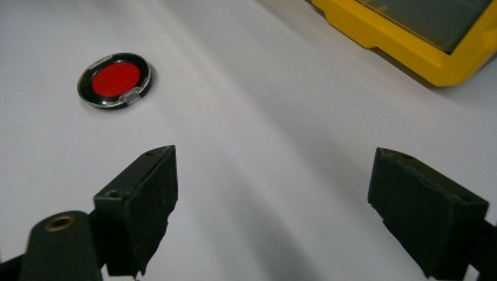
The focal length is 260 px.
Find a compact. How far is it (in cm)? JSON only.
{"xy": [114, 83], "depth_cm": 21.7}
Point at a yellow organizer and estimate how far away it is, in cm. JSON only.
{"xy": [446, 68], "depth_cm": 18.2}
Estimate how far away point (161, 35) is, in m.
0.260
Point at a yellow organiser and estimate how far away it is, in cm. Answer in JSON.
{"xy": [435, 34], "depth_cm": 18.8}
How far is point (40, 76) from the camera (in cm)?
24.3
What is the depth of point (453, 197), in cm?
6.4
